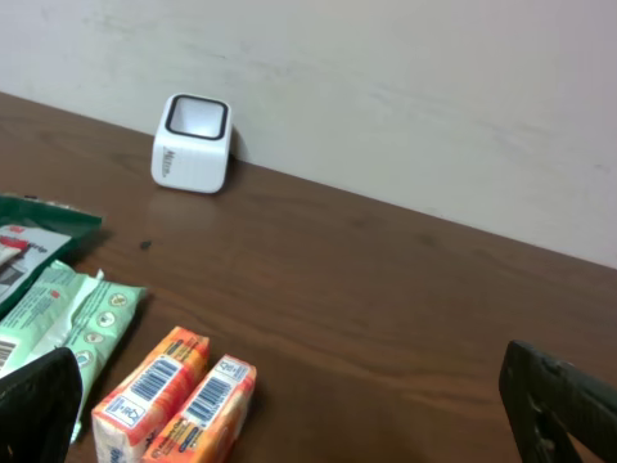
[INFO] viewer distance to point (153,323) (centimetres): 31.7
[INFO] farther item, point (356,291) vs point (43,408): point (356,291)
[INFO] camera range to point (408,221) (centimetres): 58.3
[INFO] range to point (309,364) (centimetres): 32.2
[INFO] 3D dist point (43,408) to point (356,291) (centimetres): 35.3
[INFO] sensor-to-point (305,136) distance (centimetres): 59.6
